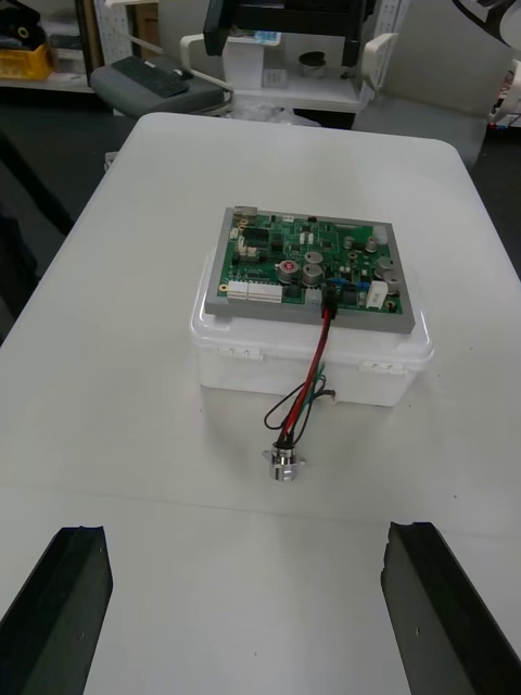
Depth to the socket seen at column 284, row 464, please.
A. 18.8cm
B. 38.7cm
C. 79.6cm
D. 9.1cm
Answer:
B. 38.7cm
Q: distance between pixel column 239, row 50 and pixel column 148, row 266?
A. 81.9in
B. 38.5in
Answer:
A. 81.9in
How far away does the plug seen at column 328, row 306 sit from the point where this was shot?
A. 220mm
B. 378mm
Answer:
B. 378mm
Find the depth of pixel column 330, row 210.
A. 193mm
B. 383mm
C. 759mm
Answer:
C. 759mm
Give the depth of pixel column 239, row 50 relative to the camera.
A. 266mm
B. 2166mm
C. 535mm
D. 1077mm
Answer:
B. 2166mm
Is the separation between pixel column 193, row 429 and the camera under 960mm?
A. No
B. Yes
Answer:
B. Yes
